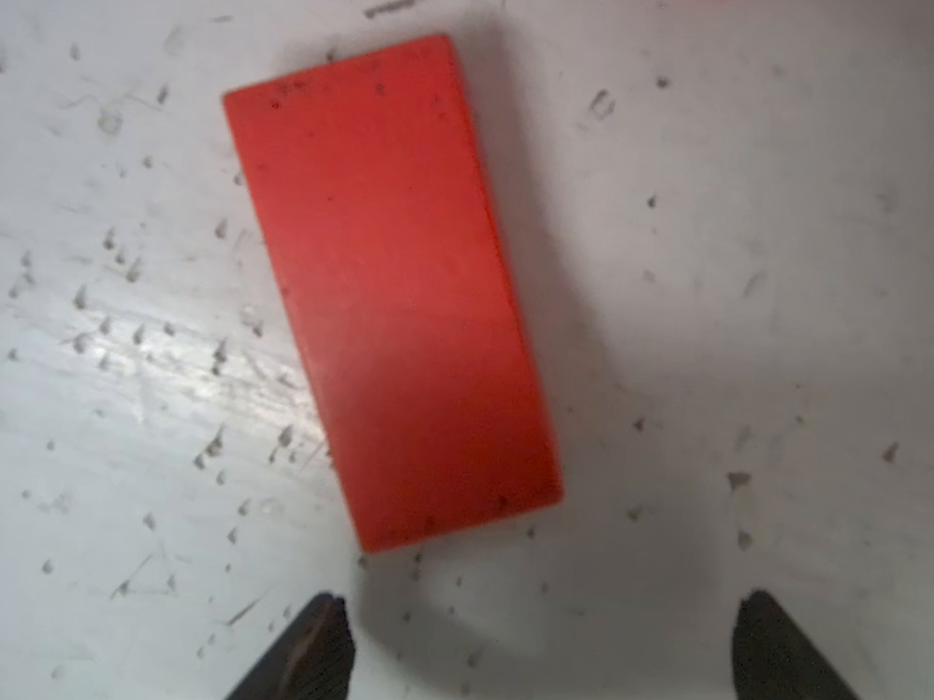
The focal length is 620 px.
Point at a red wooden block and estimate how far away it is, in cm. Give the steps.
Location: (355, 137)
Opposite edges: (291, 324), (504, 267)
Size in the image = sqrt((504 - 291)**2 + (324 - 267)**2) = 220 px
Actual size ~ 2.9 cm
Distance = focal length * actual size / size in the image = 620 * 2.9 / 220 = 8.2 cm
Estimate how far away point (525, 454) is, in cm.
8.6
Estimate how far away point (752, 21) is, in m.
0.091
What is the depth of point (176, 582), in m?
0.101
